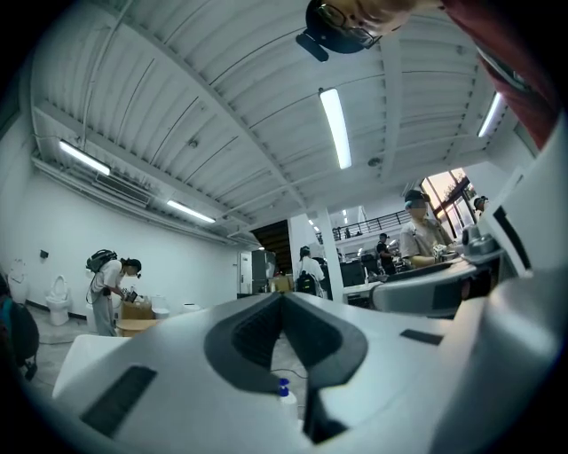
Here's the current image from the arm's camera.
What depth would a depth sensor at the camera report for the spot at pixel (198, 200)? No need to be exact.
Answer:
roughly 2.4 m
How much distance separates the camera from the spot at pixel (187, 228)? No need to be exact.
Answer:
roughly 3.1 m
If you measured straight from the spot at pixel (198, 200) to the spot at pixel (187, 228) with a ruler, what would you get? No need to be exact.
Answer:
roughly 1.2 m
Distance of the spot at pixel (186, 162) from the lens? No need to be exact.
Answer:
roughly 1.8 m
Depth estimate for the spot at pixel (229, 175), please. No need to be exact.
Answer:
roughly 2.2 m
